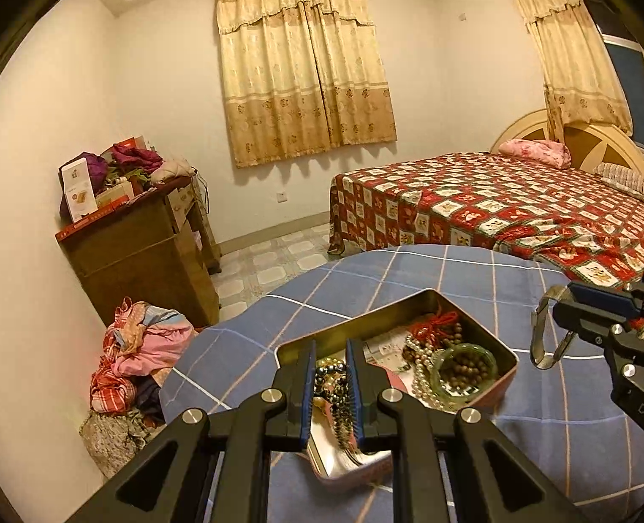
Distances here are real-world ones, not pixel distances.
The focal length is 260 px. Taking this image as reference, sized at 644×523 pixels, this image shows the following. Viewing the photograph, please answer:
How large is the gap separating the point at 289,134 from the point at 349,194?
1.06 m

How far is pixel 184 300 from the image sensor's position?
3.554ft

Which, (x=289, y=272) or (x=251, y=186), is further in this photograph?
(x=251, y=186)

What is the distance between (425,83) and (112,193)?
2.89 m

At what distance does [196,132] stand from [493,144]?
9.271 feet

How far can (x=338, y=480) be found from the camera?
0.425 ft

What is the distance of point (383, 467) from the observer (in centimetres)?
14.4

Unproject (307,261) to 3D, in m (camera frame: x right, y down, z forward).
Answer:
(-0.105, 0.000, 1.859)

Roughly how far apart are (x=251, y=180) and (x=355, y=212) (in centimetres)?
120.3

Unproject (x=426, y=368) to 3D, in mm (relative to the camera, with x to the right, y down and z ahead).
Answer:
(107, 109, 236)

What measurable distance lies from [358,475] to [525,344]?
248 millimetres

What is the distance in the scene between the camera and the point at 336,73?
1.84m

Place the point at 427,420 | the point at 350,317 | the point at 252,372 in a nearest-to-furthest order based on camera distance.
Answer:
the point at 427,420 < the point at 252,372 < the point at 350,317

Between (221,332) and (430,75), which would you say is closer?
(221,332)

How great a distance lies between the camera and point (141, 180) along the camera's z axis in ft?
3.62

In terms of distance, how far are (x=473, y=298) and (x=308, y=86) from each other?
219.4 cm

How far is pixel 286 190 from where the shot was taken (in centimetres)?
225.8

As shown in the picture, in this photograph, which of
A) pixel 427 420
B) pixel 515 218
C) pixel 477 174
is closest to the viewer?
pixel 427 420

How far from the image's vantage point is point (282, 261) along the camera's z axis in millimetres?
1927

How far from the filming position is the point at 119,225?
2.766 feet

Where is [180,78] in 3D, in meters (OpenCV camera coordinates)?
(-1.158, -1.522, 1.504)

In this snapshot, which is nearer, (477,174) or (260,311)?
(260,311)

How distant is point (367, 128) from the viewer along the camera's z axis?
215.6 cm
